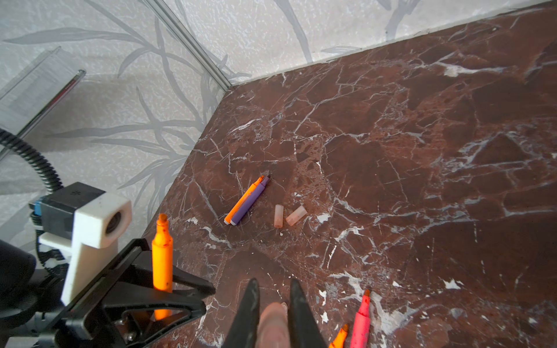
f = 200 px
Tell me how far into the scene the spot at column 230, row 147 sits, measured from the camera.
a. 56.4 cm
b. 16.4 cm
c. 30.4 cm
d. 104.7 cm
a. 56.4 cm

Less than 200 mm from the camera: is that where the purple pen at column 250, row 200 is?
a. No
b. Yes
a. No

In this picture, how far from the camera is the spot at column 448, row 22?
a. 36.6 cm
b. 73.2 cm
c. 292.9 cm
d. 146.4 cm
a. 36.6 cm

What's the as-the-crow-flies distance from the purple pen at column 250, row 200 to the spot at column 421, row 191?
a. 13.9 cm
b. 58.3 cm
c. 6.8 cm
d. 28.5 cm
d. 28.5 cm

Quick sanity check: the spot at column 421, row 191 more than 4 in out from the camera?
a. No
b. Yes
b. Yes

